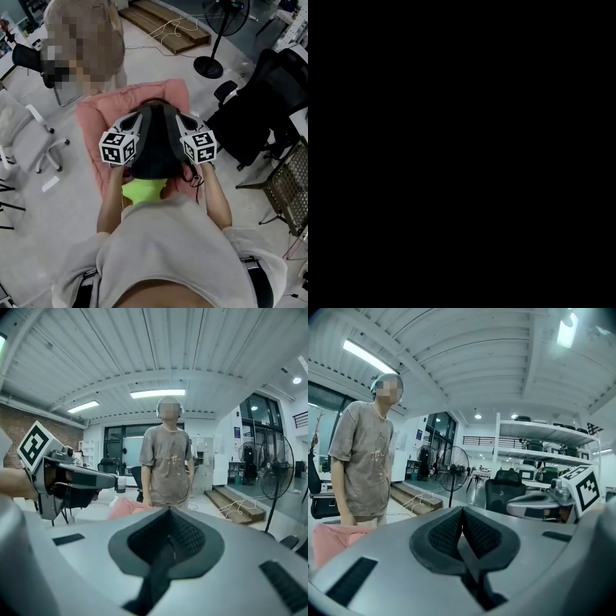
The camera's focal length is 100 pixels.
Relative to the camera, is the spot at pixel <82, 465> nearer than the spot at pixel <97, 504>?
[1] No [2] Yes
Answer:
[1] No
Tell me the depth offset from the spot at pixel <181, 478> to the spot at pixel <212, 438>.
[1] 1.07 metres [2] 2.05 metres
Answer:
[2] 2.05 metres
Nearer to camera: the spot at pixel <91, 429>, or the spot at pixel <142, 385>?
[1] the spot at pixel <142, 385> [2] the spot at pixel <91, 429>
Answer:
[1] the spot at pixel <142, 385>
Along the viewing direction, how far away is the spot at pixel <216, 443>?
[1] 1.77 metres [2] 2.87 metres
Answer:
[2] 2.87 metres
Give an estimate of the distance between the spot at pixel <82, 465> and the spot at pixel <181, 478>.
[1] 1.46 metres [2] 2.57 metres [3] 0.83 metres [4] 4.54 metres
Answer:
[4] 4.54 metres
